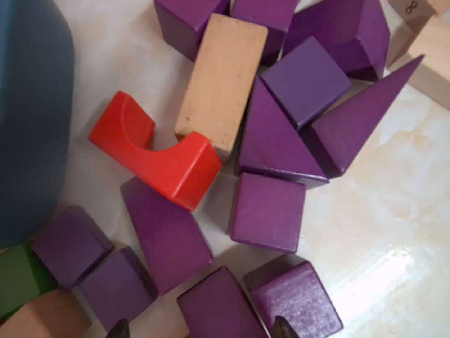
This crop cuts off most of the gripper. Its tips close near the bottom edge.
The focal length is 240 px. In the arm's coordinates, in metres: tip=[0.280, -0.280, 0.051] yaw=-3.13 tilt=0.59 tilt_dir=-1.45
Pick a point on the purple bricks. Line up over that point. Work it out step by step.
Purple bricks: pixel (268, 212)
Going straight down, the gripper lands at: (200, 315)
Error right in the image ≈ 0.029 m
Error up in the image ≈ 0.043 m
Image right, in the arm's axes = (cos(yaw), sin(yaw)) = (cos(-3.13), sin(-3.13)) = (-1.000, -0.012)
Image up, in the arm's axes = (-sin(yaw), cos(yaw)) = (0.012, -1.000)
Move = error right · image right + error up · image up = 0.029 · (-1.000, -0.012) + 0.043 · (0.012, -1.000) = (-0.028, -0.043) m
Target = tip + move = (0.280, -0.280) + (-0.028, -0.043) = (0.252, -0.323) m
Length of the move = √((-0.028)² + (-0.043)²) = 0.051 m
Lined up before moving (within 0.02 m)? 0.051 ≥ 0.02, so no
